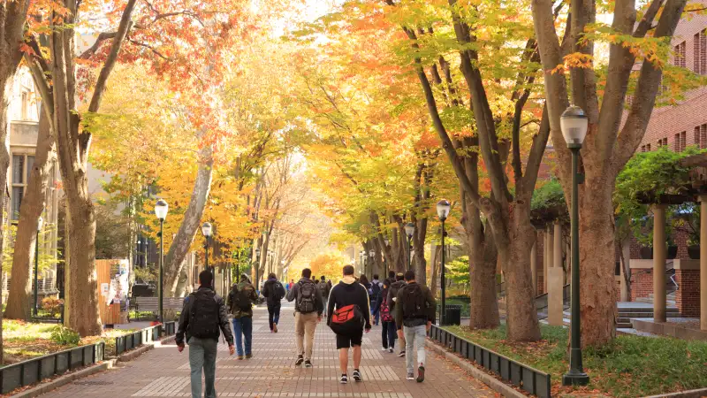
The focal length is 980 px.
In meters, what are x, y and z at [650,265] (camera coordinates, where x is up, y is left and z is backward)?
(-2.85, -12.70, -41.78)

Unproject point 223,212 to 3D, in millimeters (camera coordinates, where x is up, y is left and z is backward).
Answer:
(-653, 6219, -46656)

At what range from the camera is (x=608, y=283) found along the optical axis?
1521 cm

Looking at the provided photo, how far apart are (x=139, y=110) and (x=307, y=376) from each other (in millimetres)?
21299

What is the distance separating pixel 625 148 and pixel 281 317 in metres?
34.3

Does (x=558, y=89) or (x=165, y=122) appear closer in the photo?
(x=558, y=89)

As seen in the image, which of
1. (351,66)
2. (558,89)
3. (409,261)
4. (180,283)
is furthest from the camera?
(180,283)

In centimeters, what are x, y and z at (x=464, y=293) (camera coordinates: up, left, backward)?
(-514, -606, -5344)

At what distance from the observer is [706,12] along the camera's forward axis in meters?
16.0

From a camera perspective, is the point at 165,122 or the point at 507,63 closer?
the point at 507,63

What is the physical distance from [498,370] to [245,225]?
33025mm

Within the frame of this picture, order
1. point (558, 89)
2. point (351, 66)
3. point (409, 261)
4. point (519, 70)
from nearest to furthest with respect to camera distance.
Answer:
1. point (558, 89)
2. point (519, 70)
3. point (351, 66)
4. point (409, 261)

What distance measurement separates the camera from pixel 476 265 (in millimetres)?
25672

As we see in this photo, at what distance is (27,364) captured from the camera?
46.1 ft

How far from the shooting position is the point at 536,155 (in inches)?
858

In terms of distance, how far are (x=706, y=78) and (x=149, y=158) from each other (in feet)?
90.8

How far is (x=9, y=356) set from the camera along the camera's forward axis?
16469 mm

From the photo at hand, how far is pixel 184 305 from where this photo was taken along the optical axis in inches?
486

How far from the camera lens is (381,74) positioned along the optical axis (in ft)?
87.5

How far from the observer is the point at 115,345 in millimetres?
20359

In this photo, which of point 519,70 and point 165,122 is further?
point 165,122

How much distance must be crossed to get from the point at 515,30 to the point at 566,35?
2.87 meters

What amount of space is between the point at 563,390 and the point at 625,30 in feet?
18.4
